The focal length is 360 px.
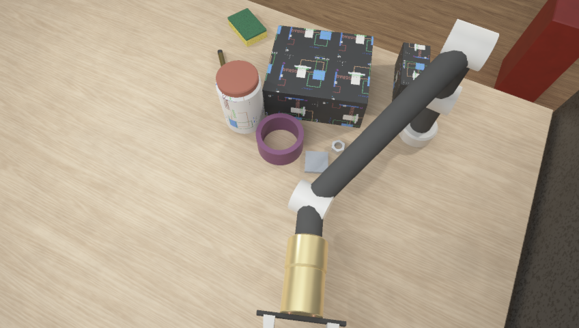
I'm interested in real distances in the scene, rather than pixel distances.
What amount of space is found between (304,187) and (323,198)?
0.122ft

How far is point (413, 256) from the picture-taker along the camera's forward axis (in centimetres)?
65.3

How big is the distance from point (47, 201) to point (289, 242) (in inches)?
19.95

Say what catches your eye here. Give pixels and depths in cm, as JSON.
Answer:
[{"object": "jar", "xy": [240, 96], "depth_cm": 65.2}, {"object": "tile", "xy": [315, 162], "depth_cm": 73.0}, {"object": "box", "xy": [319, 76], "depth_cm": 72.5}, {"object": "sponge", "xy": [247, 26], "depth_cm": 87.4}]

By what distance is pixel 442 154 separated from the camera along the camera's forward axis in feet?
2.444

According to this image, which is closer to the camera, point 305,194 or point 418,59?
point 305,194

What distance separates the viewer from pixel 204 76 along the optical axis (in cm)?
84.1

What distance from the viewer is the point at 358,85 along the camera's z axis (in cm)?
71.4

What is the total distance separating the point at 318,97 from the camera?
70.2 centimetres

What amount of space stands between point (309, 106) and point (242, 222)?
27.1cm

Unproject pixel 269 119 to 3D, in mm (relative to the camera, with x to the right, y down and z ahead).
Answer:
(-41, -90, 729)

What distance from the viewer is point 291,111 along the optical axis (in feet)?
2.501

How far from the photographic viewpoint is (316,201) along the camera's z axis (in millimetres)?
577

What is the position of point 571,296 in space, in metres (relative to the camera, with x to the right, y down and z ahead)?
(0.390, 0.184, 0.492)

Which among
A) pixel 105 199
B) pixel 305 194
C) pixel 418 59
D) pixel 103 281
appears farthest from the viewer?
pixel 418 59

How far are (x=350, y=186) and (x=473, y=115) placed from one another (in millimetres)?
331

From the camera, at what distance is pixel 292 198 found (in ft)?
1.922

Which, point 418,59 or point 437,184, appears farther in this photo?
point 418,59
